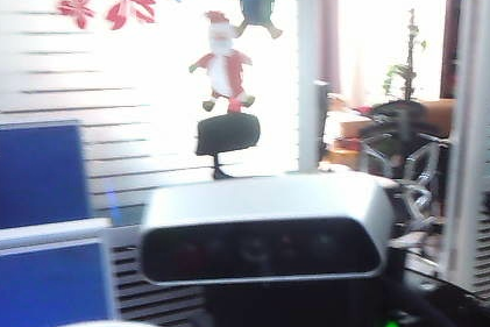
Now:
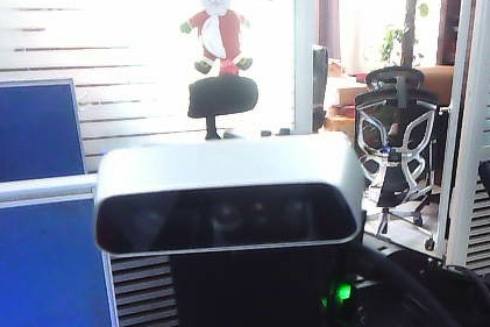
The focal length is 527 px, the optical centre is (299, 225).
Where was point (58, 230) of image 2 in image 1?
[66, 275]
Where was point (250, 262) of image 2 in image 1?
moved
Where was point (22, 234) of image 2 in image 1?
[30, 280]
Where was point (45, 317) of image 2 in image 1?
out of view
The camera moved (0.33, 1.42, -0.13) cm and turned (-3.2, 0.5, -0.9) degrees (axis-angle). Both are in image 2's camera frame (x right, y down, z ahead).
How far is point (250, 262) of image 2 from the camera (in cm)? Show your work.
Match in image 1: it moved, so can't triangulate
Depth ≈ 18.6 cm
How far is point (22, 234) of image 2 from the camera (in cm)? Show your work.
Match in image 1: (30, 280)
Lens distortion: small
Corrected for the turn = (30, 280) rotated by (3.2, -0.5, 0.9) degrees = (25, 246)
Disparity in y = 246 − 234 = 12 px
Pixels from centre = 246 − 225 = 21 px
Depth = (focal length × move down − pixels from centre × move ahead) ÷ disparity = (527 × 1.42 − 21 × (-0.13)) ÷ 12 = (748.34 − (-2.73)) ÷ 12 = 751.07 ÷ 12 = 62.6 cm
